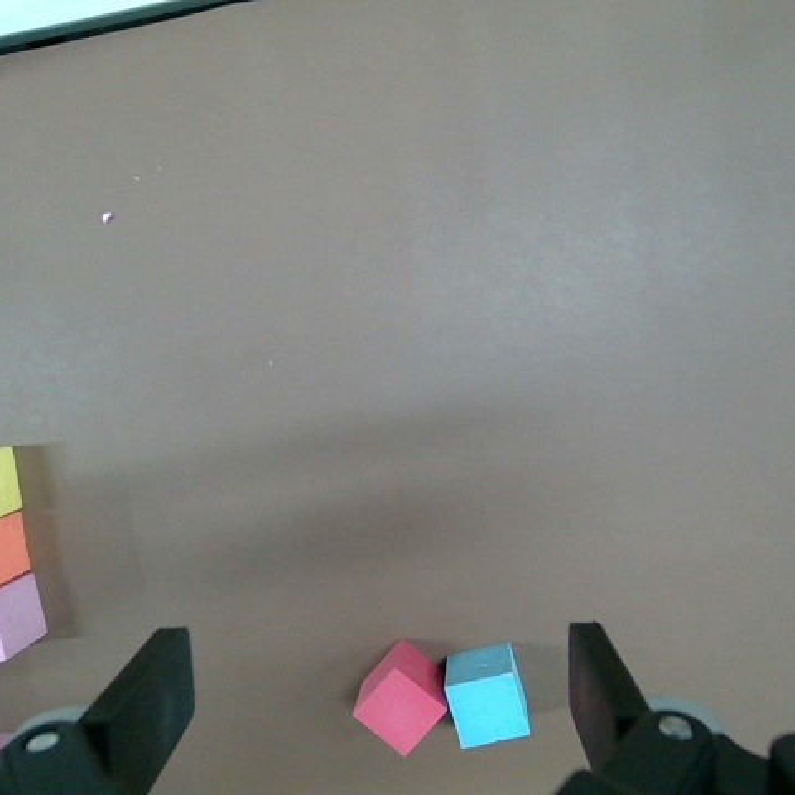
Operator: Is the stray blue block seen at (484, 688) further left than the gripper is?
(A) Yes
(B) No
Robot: (B)
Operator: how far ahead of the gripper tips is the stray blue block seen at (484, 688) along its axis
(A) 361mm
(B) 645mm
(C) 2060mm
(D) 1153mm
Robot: (A)
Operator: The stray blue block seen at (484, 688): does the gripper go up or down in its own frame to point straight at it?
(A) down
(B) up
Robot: (A)
